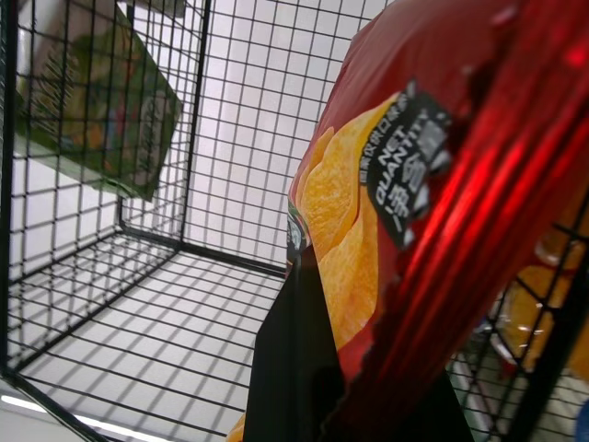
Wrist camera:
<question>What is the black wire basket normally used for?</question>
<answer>It is normally used for holding or carrying items, such as groceries.</answer>
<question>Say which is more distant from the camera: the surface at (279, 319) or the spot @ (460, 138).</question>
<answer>The surface at (279, 319)</answer>
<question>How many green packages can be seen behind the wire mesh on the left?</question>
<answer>There is one green package behind the mesh on the left.</answer>
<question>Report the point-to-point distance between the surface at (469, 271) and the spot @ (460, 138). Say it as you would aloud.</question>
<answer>Two centimetres</answer>
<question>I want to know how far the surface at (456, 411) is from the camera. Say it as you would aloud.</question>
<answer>Six centimetres</answer>
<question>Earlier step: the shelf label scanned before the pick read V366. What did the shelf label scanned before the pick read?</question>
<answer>The shelf label read V366.</answer>
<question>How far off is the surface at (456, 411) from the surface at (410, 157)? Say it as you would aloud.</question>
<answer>Four centimetres</answer>
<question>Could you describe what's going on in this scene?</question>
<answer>A shiny red snack packet with pictures of golden chips is close to the camera, with a dark gripper at its edge. Around it is a black wire mesh basket against a pale background. A green package is visible through the mesh on the left, and some orange-yellow items are on the right.</answer>
